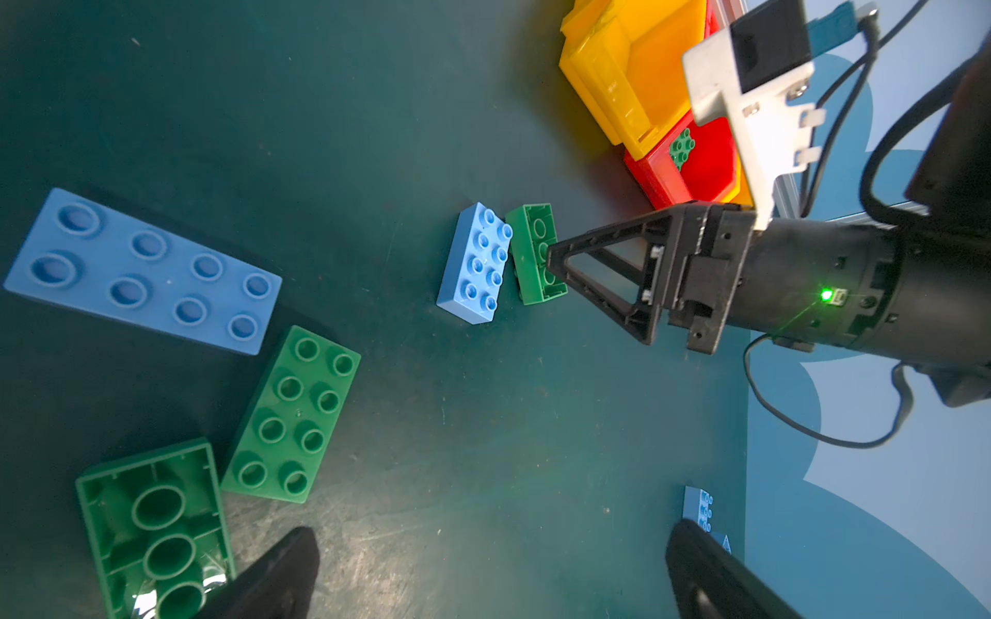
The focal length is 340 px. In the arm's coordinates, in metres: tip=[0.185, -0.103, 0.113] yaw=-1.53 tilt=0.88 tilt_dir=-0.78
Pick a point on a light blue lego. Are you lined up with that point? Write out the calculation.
Light blue lego: pixel (480, 248)
Going straight down, the gripper lands at: (341, 462)
Error right in the image: about 0.070 m
Error up in the image: about 0.111 m
Image right, in the arm's axes = (cos(yaw), sin(yaw)) = (cos(-1.53), sin(-1.53)) = (0.041, -0.999)
Image up, in the arm's axes = (-sin(yaw), cos(yaw)) = (0.999, 0.041)
Move = error right * image right + error up * image up = 0.070 * (0.041, -0.999) + 0.111 * (0.999, 0.041) = (0.114, -0.065) m
Target = tip + move = (0.185, -0.103) + (0.114, -0.065) = (0.299, -0.168) m
Length of the move = sqrt(0.114^2 + (-0.065)^2) = 0.131 m
Lined up (within 0.02 m)? 0.131 >= 0.02, so no
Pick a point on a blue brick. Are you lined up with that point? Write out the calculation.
Blue brick: pixel (98, 263)
Going straight down, the gripper lands at: (341, 462)
Error right in the image: about -0.084 m
Error up in the image: about 0.075 m
Image right, in the arm's axes = (cos(yaw), sin(yaw)) = (cos(-1.53), sin(-1.53)) = (0.041, -0.999)
Image up, in the arm's axes = (-sin(yaw), cos(yaw)) = (0.999, 0.041)
Move = error right * image right + error up * image up = -0.084 * (0.041, -0.999) + 0.075 * (0.999, 0.041) = (0.071, 0.087) m
Target = tip + move = (0.185, -0.103) + (0.071, 0.087) = (0.256, -0.016) m
Length of the move = sqrt(0.071^2 + 0.087^2) = 0.112 m
Lined up (within 0.02 m)? 0.112 >= 0.02, so no
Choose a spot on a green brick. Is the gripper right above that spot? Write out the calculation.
Green brick: pixel (294, 411)
Going straight down, the gripper lands at: (341, 462)
Error right in the image: about -0.027 m
Error up in the image: about 0.027 m
Image right, in the arm's axes = (cos(yaw), sin(yaw)) = (cos(-1.53), sin(-1.53)) = (0.041, -0.999)
Image up, in the arm's axes = (-sin(yaw), cos(yaw)) = (0.999, 0.041)
Move = error right * image right + error up * image up = -0.027 * (0.041, -0.999) + 0.027 * (0.999, 0.041) = (0.026, 0.028) m
Target = tip + move = (0.185, -0.103) + (0.026, 0.028) = (0.211, -0.075) m
Length of the move = sqrt(0.026^2 + 0.028^2) = 0.038 m
Lined up (within 0.02 m)? 0.038 >= 0.02, so no
